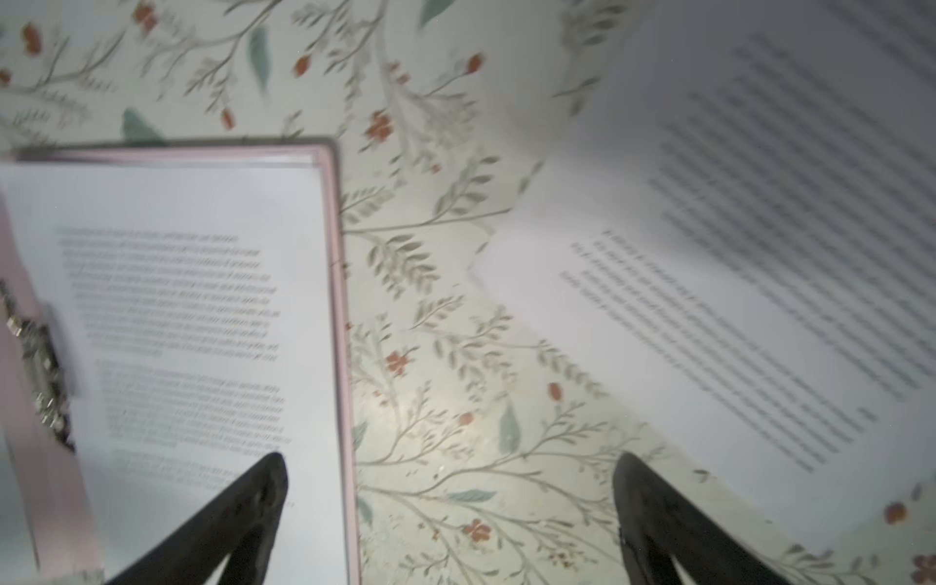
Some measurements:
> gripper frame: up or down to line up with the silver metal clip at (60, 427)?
down
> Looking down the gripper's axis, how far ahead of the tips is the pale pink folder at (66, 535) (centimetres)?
9.8 cm
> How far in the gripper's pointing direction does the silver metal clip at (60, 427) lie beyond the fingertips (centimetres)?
11.2 cm
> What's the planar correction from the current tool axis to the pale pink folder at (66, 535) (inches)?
12.6 in to the left, then 8.4 in down
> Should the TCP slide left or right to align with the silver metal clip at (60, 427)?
left
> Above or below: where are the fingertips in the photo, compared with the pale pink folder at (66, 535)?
above
